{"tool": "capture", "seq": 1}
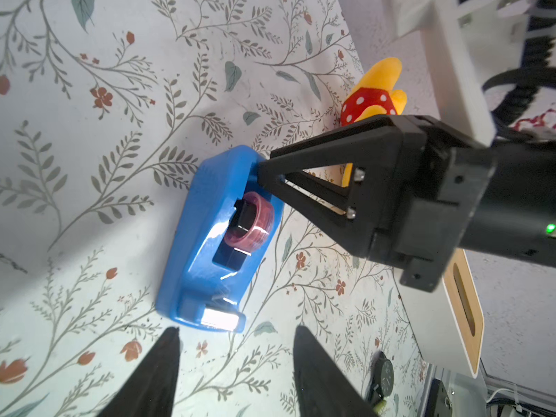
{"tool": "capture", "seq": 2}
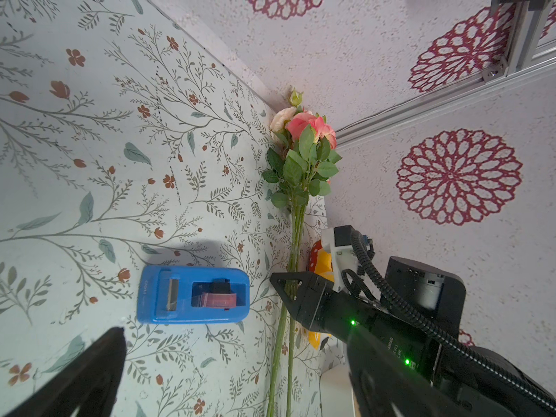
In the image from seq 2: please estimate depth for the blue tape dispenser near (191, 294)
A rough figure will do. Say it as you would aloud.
Twenty-three centimetres.
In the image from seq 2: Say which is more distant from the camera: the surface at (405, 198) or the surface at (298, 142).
The surface at (405, 198).
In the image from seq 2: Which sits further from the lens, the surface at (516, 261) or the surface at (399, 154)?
The surface at (399, 154).
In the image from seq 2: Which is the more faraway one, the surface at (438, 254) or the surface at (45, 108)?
The surface at (438, 254).
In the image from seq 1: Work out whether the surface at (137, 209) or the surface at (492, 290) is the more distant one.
The surface at (492, 290).
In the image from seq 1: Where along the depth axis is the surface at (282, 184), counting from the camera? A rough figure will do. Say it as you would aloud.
Fifteen centimetres.
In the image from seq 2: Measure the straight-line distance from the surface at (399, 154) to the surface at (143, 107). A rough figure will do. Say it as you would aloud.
Sixty-three centimetres.
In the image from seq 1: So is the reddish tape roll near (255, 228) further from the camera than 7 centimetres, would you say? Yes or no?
Yes.
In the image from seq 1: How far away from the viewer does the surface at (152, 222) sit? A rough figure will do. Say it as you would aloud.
Fourteen centimetres.
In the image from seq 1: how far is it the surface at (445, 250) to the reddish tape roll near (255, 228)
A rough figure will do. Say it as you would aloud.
Nine centimetres.
